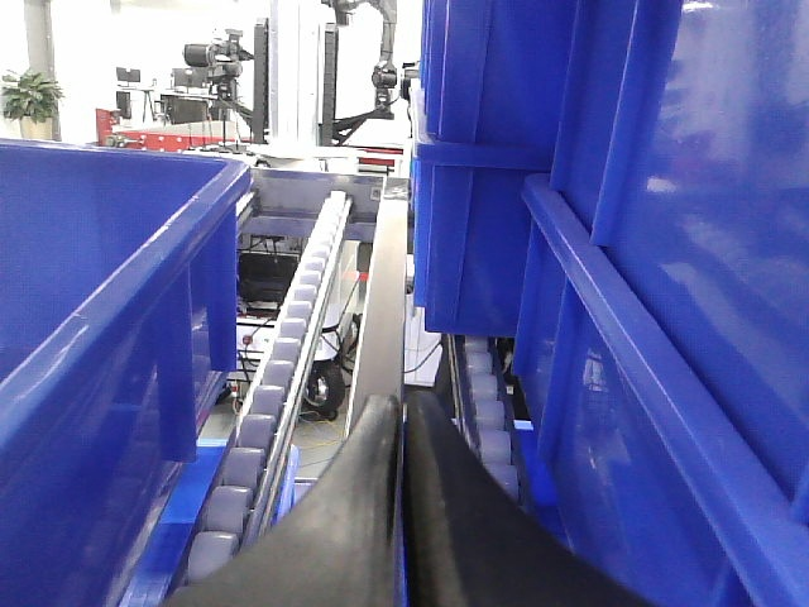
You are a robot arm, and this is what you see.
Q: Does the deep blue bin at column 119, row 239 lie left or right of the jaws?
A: Left, that's it.
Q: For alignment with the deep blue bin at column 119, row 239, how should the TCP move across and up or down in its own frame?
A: Go 207 mm to the left and 67 mm down.
